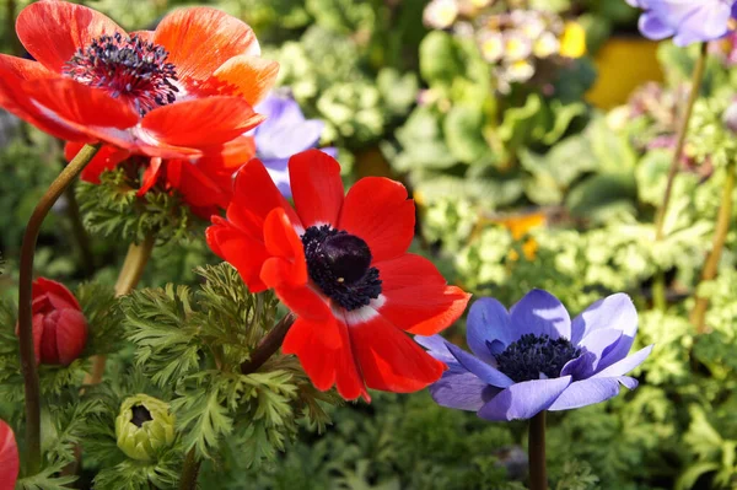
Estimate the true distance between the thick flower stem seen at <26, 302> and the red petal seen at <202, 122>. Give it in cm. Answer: 8 centimeters
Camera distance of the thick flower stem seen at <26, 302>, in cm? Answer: 36 centimeters
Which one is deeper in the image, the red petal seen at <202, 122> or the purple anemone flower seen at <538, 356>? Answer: the purple anemone flower
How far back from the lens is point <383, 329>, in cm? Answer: 37 centimeters
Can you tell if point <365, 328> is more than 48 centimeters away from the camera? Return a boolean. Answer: false
